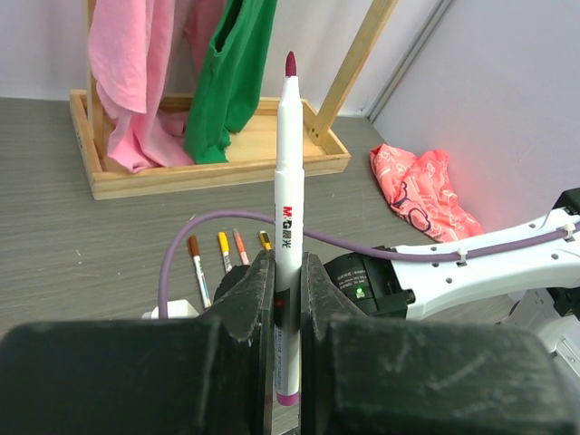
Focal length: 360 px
<question>In terms of distance to the camera, which is greater: the spot at (411,27) or the spot at (391,137)?</question>
<answer>The spot at (391,137) sits farther back.</answer>
<question>In terms of distance to the camera, which is greater: the spot at (508,82) or the spot at (288,420)?</question>
<answer>The spot at (508,82) sits farther back.</answer>
<question>In terms of distance to the camera, which is greater: the spot at (468,92) or the spot at (381,261)?</question>
<answer>The spot at (468,92) sits farther back.</answer>
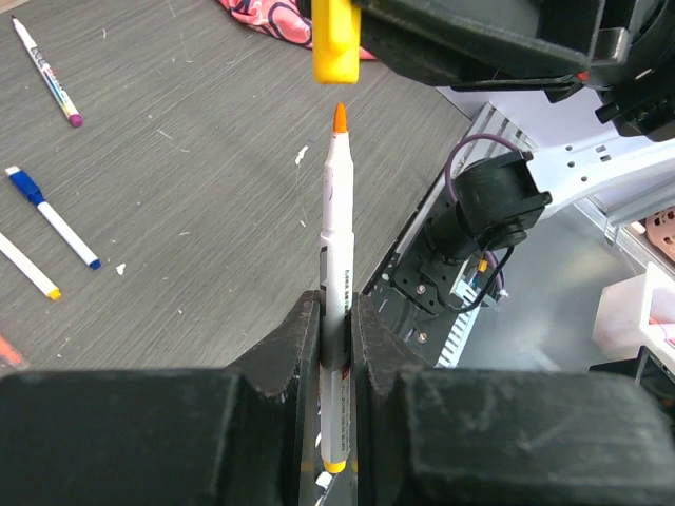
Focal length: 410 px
<question>In terms of distance to the camera, which is greater: the spot at (470,32) or the spot at (146,203)?</question>
<answer>The spot at (146,203) sits farther back.</answer>
<question>In terms of distance to the camera, which is greater: the spot at (461,218) or the spot at (547,311)?</question>
<answer>The spot at (547,311) sits farther back.</answer>
<question>In terms of distance to the camera, which is greater: the spot at (581,234) or the spot at (405,42)?</question>
<answer>The spot at (581,234) sits farther back.</answer>
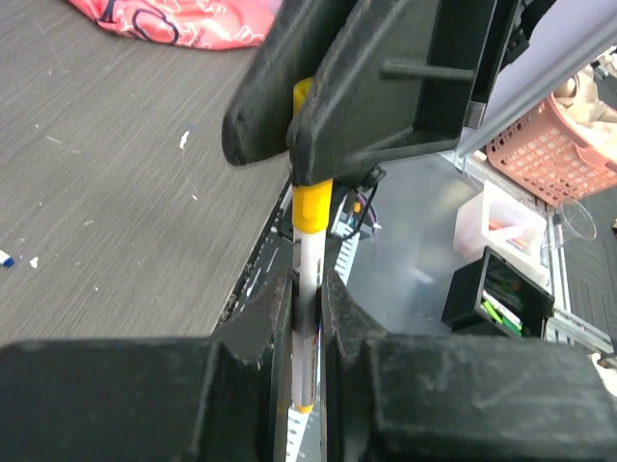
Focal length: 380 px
<question>In terms of distance to the camera, which is greater: the spot at (255,136) or the spot at (151,318)?</question>
<answer>The spot at (151,318) sits farther back.</answer>
<question>In terms of distance to the camera, which is greater: the spot at (273,129) or the spot at (125,245)?</question>
<answer>The spot at (125,245) sits farther back.</answer>
<question>In terms of distance to the camera, which is greater: the spot at (304,220) or the spot at (456,318)?</question>
<answer>The spot at (456,318) sits farther back.</answer>
